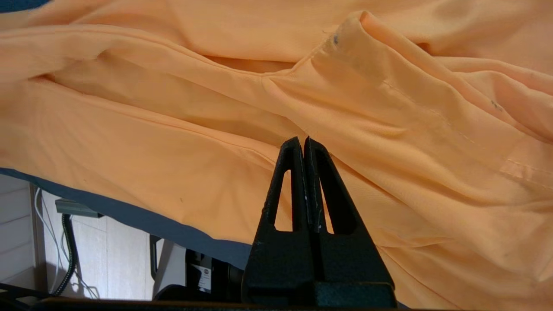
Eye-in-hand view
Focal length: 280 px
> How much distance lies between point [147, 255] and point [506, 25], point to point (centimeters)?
Roughly 114.8cm in a straight line.
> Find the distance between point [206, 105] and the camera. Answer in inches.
8.1in, roughly.
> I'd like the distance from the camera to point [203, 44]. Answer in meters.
I'd estimate 0.182m.
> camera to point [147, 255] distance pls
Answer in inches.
Point [147, 255] sits about 40.2in away.
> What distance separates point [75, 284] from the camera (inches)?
It's 44.3in away.
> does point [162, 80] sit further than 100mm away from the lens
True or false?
True.
